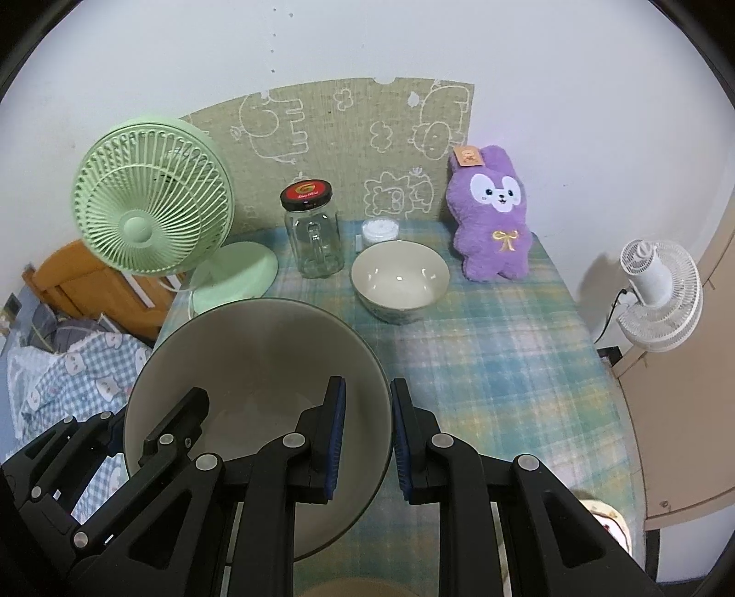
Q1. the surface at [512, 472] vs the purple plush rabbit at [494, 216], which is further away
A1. the purple plush rabbit at [494, 216]

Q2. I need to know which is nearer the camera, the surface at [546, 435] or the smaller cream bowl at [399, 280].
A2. the surface at [546, 435]

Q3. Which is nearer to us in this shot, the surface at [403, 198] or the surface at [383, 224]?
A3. the surface at [383, 224]

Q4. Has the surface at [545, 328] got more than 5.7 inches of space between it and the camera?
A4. yes

